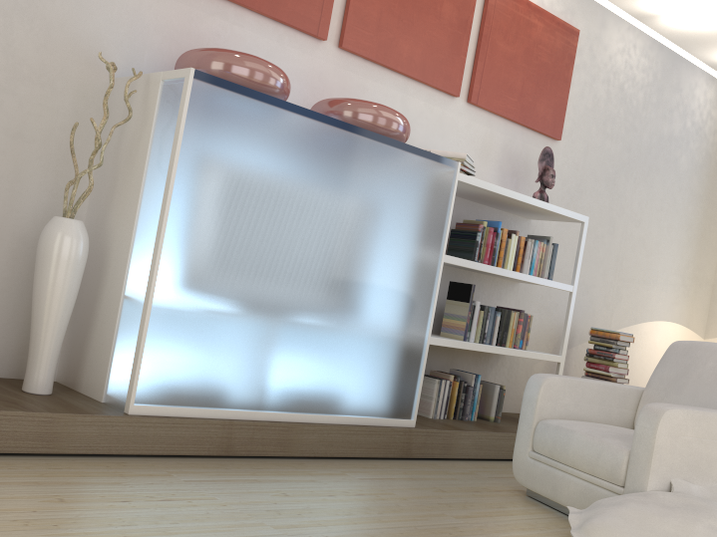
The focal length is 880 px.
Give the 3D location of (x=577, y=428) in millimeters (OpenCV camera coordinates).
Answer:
(958, 703, 3909)

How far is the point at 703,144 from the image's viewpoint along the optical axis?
7.74 m

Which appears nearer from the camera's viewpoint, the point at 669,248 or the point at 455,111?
the point at 455,111

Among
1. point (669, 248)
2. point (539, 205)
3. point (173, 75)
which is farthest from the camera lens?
point (669, 248)

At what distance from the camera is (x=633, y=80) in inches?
272

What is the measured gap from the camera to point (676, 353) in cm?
434

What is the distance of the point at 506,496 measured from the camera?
405 cm

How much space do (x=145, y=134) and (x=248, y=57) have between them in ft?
1.85

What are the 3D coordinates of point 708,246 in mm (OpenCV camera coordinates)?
(3100, -194, 7979)

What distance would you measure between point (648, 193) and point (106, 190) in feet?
15.8

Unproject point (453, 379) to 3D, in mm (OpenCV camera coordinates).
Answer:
(555, 651, 5223)

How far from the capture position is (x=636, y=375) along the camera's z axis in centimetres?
736

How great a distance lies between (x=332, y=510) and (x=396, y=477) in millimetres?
869

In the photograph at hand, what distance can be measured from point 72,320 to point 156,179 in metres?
0.82

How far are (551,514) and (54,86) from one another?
2843 millimetres

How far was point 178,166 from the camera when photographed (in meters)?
3.48

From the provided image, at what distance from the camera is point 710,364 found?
411cm

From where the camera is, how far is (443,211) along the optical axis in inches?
180

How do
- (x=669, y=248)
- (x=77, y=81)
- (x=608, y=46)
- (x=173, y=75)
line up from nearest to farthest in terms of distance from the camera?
(x=173, y=75)
(x=77, y=81)
(x=608, y=46)
(x=669, y=248)

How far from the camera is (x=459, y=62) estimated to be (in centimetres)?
549

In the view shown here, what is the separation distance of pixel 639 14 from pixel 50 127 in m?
4.71

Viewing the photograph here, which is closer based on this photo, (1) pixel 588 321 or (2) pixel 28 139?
(2) pixel 28 139

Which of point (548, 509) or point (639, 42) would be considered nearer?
point (548, 509)
